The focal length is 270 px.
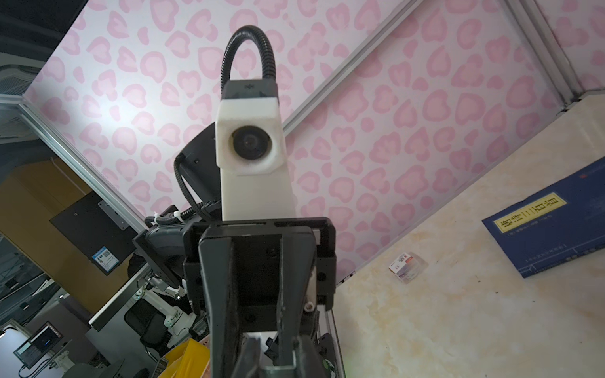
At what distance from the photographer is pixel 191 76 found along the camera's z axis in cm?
68.0

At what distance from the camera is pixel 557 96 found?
71.1 cm

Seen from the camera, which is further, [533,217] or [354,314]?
[354,314]

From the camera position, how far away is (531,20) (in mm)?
648

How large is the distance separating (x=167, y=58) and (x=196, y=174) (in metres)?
0.59

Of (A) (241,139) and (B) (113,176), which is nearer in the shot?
(A) (241,139)

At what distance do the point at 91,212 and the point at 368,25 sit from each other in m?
0.95

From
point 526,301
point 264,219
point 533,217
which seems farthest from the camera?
point 533,217

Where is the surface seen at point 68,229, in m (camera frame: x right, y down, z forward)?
(-0.734, 0.118, 0.755)

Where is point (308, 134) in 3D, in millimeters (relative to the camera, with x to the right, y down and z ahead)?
(12, -134, 725)

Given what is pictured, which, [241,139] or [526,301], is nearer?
[241,139]

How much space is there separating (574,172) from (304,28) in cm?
59.2

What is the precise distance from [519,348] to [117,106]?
94.2 cm

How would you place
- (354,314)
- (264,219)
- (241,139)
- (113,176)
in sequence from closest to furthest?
(241,139) < (264,219) < (354,314) < (113,176)

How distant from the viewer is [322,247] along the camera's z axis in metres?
0.18

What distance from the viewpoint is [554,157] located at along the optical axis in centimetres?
56.7

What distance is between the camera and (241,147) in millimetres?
145

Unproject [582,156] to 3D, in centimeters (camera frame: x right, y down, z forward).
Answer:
(48.9, -5.3, 52.6)

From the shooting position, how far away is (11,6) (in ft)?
5.58

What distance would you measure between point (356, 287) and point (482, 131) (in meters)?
0.49

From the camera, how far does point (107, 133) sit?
0.71 m

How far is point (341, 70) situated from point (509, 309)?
53.3cm

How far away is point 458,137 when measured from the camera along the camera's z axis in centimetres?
73.6
